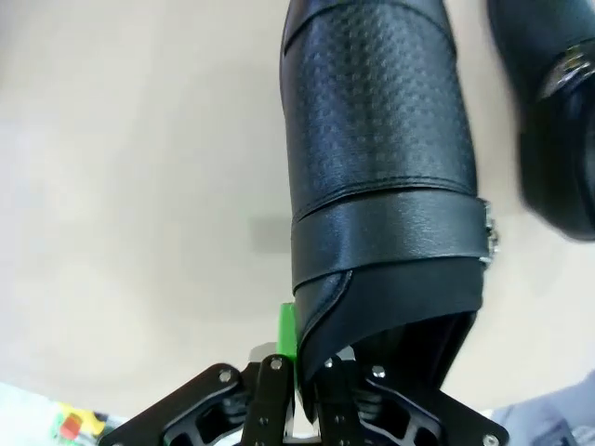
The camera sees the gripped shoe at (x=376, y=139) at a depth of 9 centimeters.
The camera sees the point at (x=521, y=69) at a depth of 18 centimeters.
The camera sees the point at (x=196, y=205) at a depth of 24 centimeters.
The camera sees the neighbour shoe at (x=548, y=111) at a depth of 17 centimeters.
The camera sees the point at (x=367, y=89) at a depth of 9 centimeters.
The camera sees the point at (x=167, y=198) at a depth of 24 centimeters.
